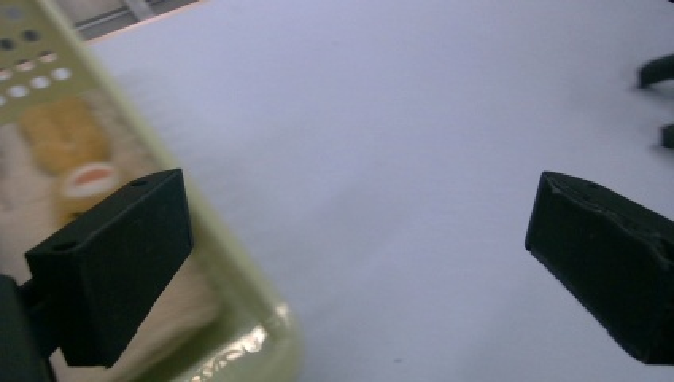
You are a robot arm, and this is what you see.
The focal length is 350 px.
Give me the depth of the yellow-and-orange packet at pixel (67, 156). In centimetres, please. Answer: 23.1 centimetres, roughly.
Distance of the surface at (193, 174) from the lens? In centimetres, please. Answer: Somewhere near 24.4 centimetres.
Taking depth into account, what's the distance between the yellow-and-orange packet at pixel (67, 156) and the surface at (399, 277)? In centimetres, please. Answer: Somewhere around 23.5 centimetres.
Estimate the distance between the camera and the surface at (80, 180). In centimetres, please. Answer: Depth: 22.3 centimetres.
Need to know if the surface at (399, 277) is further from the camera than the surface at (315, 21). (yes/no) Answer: no
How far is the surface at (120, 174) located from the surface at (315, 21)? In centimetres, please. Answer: Estimated: 23.0 centimetres.
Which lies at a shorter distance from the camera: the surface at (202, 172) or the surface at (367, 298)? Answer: The surface at (367, 298) is closer to the camera.
